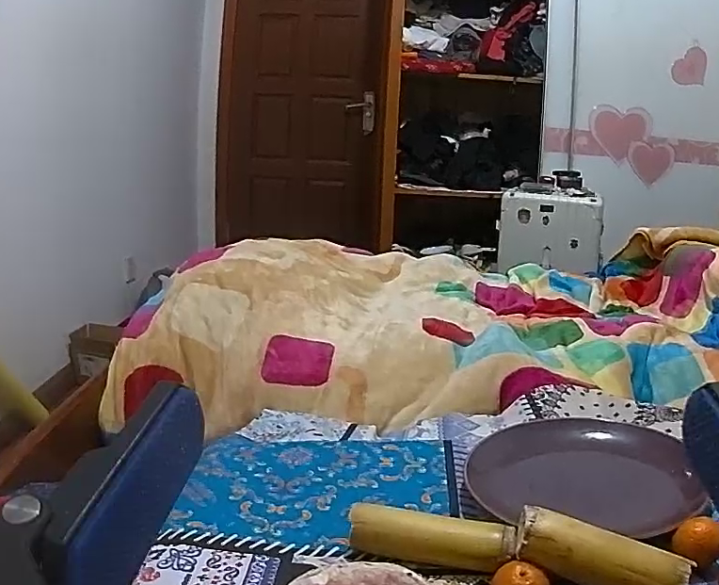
The surface at (341, 489) is how far from the camera?
a. 0.440 metres b. 0.843 metres c. 0.230 metres d. 1.616 metres
Answer: a.
how far is it the surface at (87, 343) to the surface at (694, 235)
a. 1.798 metres b. 3.331 metres
Answer: a.
Tell me which of the surface at (671, 437) and the surface at (135, 121) sits nearer to the lens.
a. the surface at (671, 437) b. the surface at (135, 121)
Answer: a.
How distant is the surface at (321, 405) from the surface at (671, 437)?
a. 1.847 metres b. 0.406 metres c. 0.866 metres
Answer: b.
Tell me how far it is between the surface at (341, 489) and the surface at (135, 121).
a. 1.050 metres b. 2.042 metres
Answer: b.
does the surface at (87, 343) exceed 3 metres in distance from the camera
a. No b. Yes
Answer: a.
Does the surface at (694, 235) sit beyond the 0.5 metres mark from the camera?
a. No b. Yes
Answer: b.
